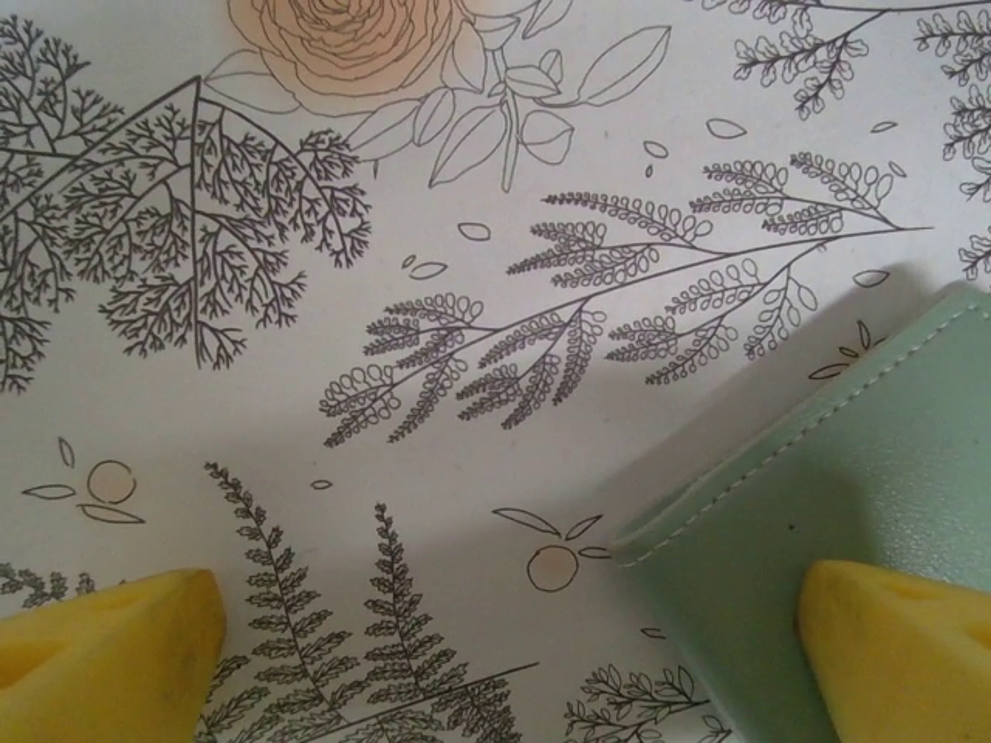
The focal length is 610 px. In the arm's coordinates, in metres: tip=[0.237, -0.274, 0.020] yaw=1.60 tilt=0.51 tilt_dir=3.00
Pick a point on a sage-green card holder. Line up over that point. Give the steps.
Sage-green card holder: pixel (872, 472)
Where the gripper would land: (508, 580)
Offset right in the picture ≈ 0.056 m
Offset up in the picture ≈ 0.017 m
Picture right, in the arm's axes = (cos(yaw), sin(yaw)) = (cos(1.60), sin(1.60)) = (-0.029, 1.000)
Picture up, in the arm's axes = (-sin(yaw), cos(yaw)) = (-1.000, -0.029)
Move = offset right * picture right + offset up * picture up = 0.056 * (-0.029, 1.000) + 0.017 * (-1.000, -0.029) = (-0.019, 0.056) m
New position = tip + move = (0.237, -0.274) + (-0.019, 0.056) = (0.218, -0.218) m
Distance to move = sqrt((-0.019)^2 + 0.056^2) = 0.059 m
Lined up to begin with (within 0.02 m)? 0.059 >= 0.02, so no
